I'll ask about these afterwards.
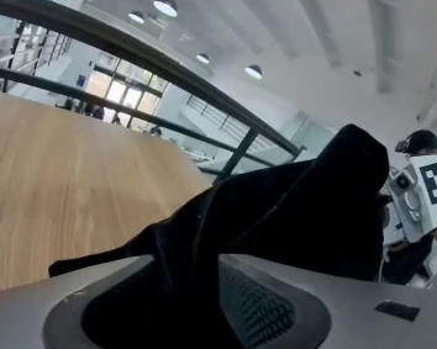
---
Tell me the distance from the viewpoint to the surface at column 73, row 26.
0.32 meters.

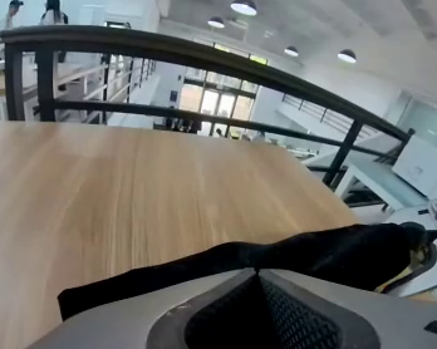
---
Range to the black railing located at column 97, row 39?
0.44 meters.

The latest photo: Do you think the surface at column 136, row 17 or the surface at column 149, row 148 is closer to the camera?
The surface at column 149, row 148.

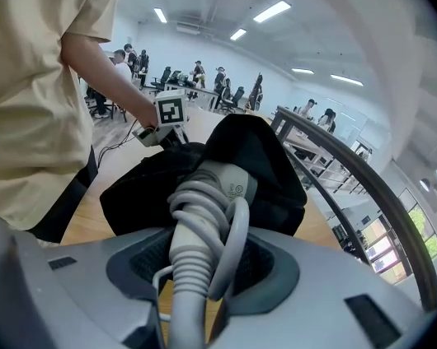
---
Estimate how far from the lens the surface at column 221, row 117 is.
0.96 meters.

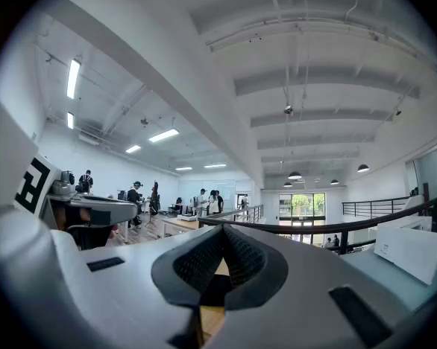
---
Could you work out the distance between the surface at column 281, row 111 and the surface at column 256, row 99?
0.93 meters.

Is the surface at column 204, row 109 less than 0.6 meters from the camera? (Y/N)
N.

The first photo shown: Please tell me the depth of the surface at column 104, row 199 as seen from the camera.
0.26 meters.

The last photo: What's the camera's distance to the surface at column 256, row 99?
2.52 meters.

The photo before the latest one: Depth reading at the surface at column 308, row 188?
1.83 meters.

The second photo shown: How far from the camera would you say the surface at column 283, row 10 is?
4.40 meters.

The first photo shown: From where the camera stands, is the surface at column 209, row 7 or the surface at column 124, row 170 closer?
The surface at column 124, row 170.

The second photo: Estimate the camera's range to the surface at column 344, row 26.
3.93 meters.

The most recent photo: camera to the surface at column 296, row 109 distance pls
2.58 meters.

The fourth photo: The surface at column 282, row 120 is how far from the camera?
2.96 meters.

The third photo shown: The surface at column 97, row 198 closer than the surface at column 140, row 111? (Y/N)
Y.

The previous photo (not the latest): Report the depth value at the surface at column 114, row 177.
0.25 meters.

